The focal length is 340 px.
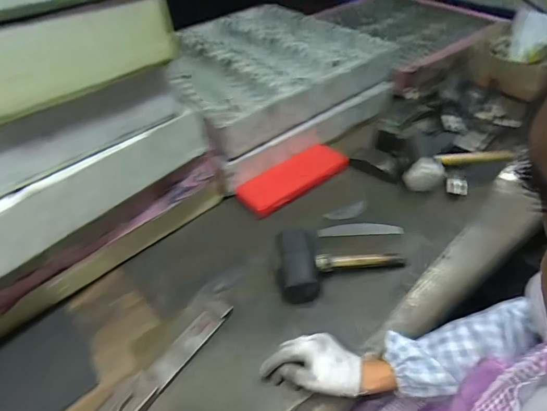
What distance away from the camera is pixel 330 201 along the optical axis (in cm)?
77.6

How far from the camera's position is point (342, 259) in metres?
0.59

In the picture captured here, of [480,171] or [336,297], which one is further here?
[480,171]

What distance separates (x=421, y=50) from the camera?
129.2 cm

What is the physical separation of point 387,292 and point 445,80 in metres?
0.84

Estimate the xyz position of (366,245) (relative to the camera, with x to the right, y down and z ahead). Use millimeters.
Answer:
(184, 80, 676)

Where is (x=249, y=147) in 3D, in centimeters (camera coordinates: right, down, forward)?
(-5.1, -12.3, 72.1)

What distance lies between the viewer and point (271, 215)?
722mm

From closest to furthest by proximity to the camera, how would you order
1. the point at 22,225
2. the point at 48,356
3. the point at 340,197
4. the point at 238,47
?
the point at 22,225, the point at 48,356, the point at 340,197, the point at 238,47

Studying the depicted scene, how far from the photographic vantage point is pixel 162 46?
45.6 cm

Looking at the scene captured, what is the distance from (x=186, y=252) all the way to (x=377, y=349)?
1.268 feet

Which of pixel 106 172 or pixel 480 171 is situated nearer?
pixel 106 172

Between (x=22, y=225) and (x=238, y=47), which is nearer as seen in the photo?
(x=22, y=225)

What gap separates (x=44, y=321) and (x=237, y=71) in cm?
65.0

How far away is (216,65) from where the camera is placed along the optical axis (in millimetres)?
876

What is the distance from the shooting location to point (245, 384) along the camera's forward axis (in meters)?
0.49

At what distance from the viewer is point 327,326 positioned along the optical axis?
548 millimetres

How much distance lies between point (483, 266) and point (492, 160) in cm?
27.0

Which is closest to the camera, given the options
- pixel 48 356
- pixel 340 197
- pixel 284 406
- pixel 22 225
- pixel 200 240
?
pixel 22 225

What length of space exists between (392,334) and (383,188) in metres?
0.39

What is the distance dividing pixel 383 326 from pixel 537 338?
0.21 metres

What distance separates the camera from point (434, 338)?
460 millimetres

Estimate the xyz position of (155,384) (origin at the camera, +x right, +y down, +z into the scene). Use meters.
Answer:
(-0.164, 0.248, 0.475)
